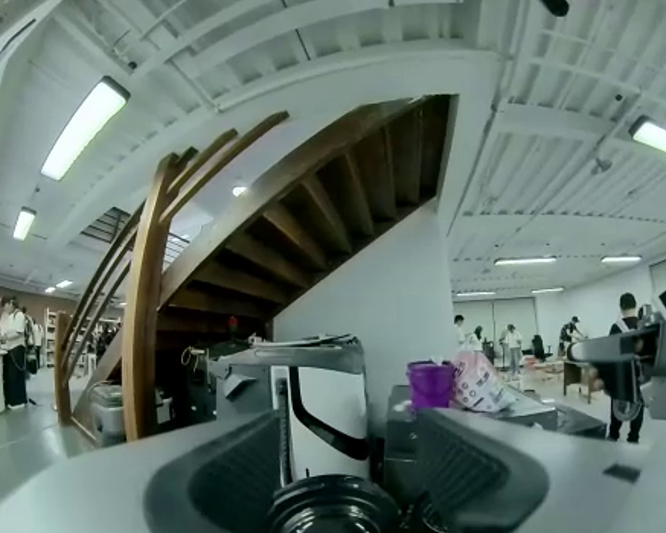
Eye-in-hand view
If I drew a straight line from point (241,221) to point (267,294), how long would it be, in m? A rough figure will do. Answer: 0.94 m
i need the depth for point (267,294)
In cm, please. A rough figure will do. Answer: 198 cm
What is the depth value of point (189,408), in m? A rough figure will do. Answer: 1.46 m
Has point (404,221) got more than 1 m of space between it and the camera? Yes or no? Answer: Yes
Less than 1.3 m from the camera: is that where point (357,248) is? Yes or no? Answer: No
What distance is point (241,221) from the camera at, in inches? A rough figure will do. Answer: 46 in
